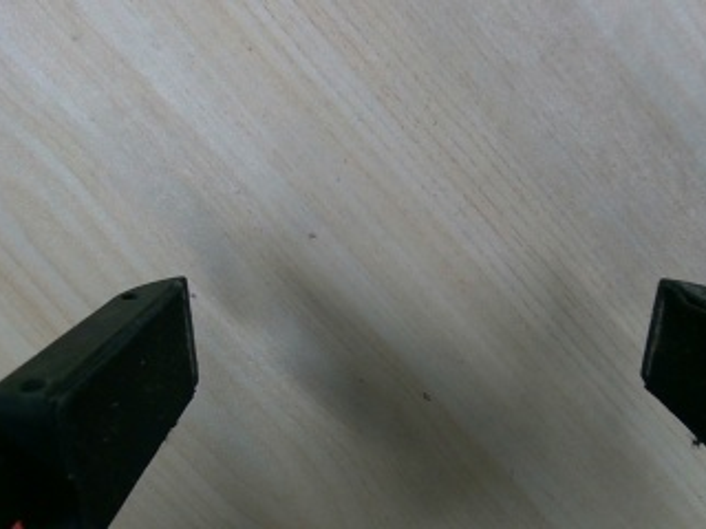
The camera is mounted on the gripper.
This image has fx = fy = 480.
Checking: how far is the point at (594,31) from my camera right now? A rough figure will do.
10 cm

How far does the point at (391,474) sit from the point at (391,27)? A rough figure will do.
11 cm

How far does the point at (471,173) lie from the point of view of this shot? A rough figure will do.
11 cm

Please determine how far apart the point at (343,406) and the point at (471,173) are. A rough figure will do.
7 cm

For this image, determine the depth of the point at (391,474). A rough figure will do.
12 cm

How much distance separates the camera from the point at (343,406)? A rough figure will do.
12 cm

